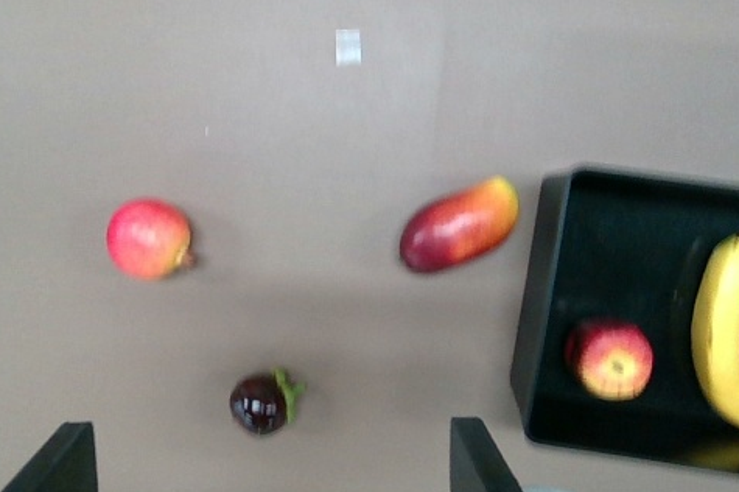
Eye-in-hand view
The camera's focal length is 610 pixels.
**If a tracker's offset is estimated x minus true x (rightward positive), and it put the estimate on the pinkish-red round fruit seen at (148, 237) when the truth was the banana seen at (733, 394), is the offset positive or negative?**
negative

**In a copy of this image mirrored top-to-bottom, is the pinkish-red round fruit seen at (148, 237) to the left or right of the banana?**
left

**If the apple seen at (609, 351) were turned to face the small dark fruit seen at (263, 397), would it be facing to the right or left in the photo?**
left

**From the camera's view, the space between the small dark fruit seen at (263, 397) and the apple lies on which side of the small dark fruit seen at (263, 397), right or left?**
right

